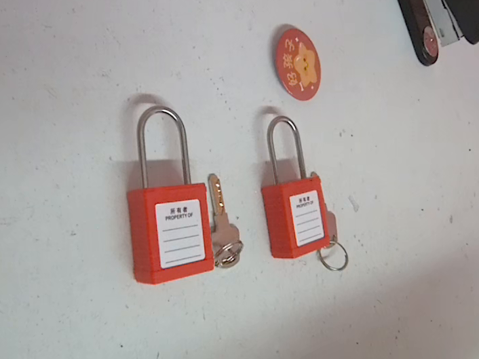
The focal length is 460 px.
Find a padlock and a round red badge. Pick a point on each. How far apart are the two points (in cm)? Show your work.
Padlock: at (169, 210), depth: about 23.4 cm
Round red badge: at (296, 51), depth: about 32.9 cm
Difference in the image plane: about 12.6 cm
Depth difference = 32.9 - 23.4 = 9.5 cm
Straight-line distance = sqrt(difference in the image plane^2 + depth difference^2) = sqrt(12.6^2 + 9.5^2) = 15.8 cm
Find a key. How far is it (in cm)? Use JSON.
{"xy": [228, 243], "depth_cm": 27.5}
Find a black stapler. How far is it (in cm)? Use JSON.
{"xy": [446, 3], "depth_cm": 42.5}
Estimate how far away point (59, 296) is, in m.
0.215
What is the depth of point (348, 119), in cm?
37.3
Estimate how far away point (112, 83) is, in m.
0.242
